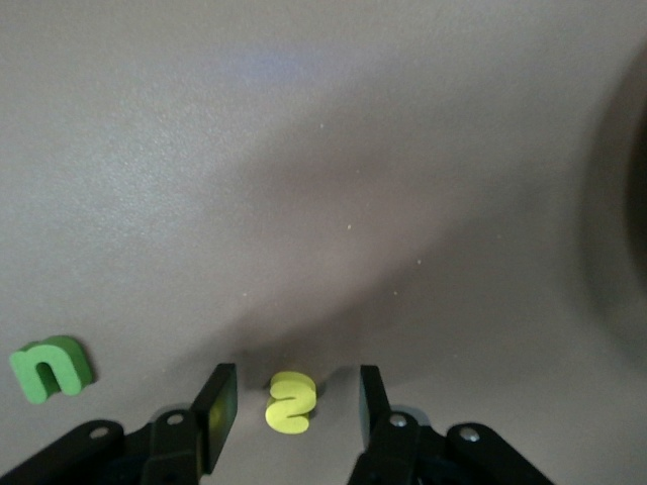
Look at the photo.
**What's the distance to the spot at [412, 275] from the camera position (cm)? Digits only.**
16.3

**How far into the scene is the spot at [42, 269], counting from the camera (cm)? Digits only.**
15.8

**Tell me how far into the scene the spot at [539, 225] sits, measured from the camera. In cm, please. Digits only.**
16.0

